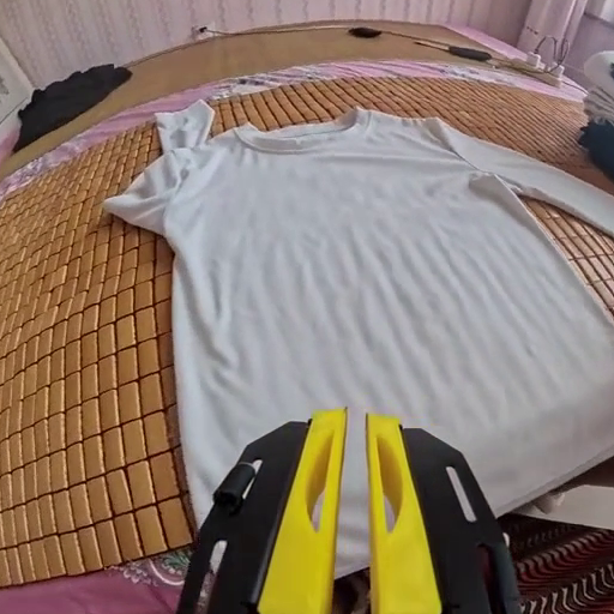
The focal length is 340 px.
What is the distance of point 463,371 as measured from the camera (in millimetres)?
295

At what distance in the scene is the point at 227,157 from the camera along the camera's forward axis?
55.2 centimetres

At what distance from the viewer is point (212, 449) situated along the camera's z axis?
0.270 metres

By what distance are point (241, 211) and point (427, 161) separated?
30.0 cm

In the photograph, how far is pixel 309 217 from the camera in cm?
43.9

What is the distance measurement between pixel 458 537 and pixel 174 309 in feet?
1.176

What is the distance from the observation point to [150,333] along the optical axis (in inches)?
14.07

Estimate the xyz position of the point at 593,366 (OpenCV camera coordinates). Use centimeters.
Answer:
(31.6, 4.4, 28.7)

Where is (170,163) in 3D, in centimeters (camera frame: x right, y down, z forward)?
(-21.1, -23.2, 50.5)

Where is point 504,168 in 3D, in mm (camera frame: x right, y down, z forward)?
(322, -262, 515)

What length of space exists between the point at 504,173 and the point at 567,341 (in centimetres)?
33.4

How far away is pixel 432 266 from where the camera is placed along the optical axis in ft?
1.231

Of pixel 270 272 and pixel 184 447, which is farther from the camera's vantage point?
pixel 270 272

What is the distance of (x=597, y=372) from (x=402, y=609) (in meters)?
0.386

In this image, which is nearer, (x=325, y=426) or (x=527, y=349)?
(x=325, y=426)

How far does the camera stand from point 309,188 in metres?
0.479

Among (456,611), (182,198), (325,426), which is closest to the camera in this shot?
(456,611)

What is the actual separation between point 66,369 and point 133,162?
45.0cm

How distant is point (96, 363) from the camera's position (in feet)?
1.129

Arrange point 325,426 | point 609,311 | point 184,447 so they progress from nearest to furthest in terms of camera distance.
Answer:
point 325,426, point 184,447, point 609,311

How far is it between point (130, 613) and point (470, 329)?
0.460 metres

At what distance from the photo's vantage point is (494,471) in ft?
0.814

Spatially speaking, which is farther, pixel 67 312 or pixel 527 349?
pixel 67 312
